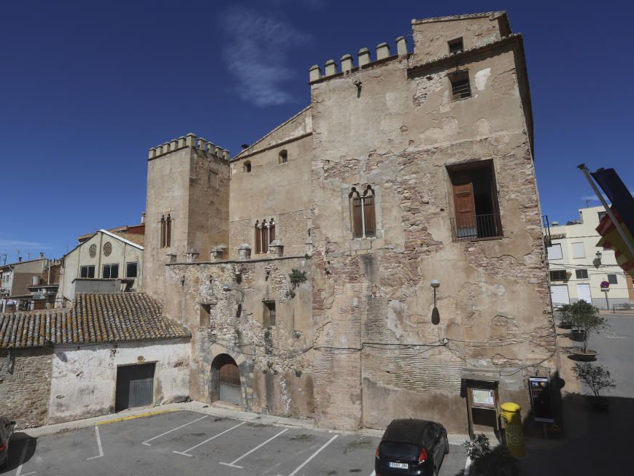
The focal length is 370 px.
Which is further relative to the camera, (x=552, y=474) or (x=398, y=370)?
(x=398, y=370)

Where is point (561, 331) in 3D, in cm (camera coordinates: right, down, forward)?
(1934, 738, 3067)

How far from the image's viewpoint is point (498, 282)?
1196 cm

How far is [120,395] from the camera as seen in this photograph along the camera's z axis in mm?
17330

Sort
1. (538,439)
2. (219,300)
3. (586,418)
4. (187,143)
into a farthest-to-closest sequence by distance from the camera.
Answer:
(187,143)
(219,300)
(586,418)
(538,439)

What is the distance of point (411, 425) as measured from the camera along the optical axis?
10406 mm

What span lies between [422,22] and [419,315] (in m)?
10.7

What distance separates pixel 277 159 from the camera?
22225mm

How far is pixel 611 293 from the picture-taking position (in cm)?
4072

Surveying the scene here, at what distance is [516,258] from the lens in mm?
11834

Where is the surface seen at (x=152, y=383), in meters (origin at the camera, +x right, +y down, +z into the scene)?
(-8.10, 7.17, 18.08)

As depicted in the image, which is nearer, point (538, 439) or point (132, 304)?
point (538, 439)

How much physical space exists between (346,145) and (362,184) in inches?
70.2

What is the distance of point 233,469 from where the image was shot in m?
11.2

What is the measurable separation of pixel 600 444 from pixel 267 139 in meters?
20.1

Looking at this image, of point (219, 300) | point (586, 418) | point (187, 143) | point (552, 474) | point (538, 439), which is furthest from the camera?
point (187, 143)

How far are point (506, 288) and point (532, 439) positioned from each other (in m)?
4.33

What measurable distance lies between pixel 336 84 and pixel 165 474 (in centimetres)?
1505

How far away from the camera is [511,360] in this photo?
11.6 m

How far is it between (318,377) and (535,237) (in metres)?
8.77

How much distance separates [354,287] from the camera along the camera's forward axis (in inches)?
552

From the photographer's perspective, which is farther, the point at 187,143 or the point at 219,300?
the point at 187,143

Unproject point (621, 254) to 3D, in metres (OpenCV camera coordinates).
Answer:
(6.82, 0.37, 8.75)
